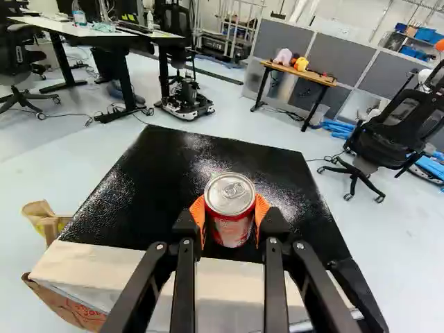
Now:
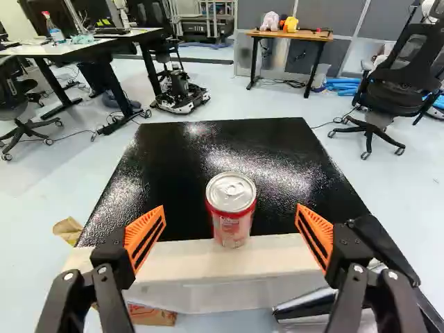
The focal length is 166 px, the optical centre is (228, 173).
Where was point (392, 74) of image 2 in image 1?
[383, 128]
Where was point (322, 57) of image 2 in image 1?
[323, 98]
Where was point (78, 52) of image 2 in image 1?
[97, 38]
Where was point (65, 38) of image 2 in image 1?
[87, 22]
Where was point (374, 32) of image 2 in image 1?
[374, 88]
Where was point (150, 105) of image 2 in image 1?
[155, 104]
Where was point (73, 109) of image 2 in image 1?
[75, 90]
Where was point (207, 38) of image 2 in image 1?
[222, 56]
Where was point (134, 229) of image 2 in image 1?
moved
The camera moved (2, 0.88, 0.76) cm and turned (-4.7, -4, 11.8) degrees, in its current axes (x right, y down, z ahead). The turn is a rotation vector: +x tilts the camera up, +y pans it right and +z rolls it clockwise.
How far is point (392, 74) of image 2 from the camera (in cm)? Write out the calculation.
Match in image 1: (383, 128)
Lens distortion: too large to triangulate
Estimated depth ≈ 121.5 cm
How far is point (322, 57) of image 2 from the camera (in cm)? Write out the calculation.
Match in image 1: (323, 98)
Lens distortion: small
Corrected for the turn = (323, 98) rotated by (4.7, 4, -11.8) degrees = (323, 56)
Disparity in x = 323 − 322 = 1 px, too small to triangulate
Estimated depth ≈ 247.2 cm
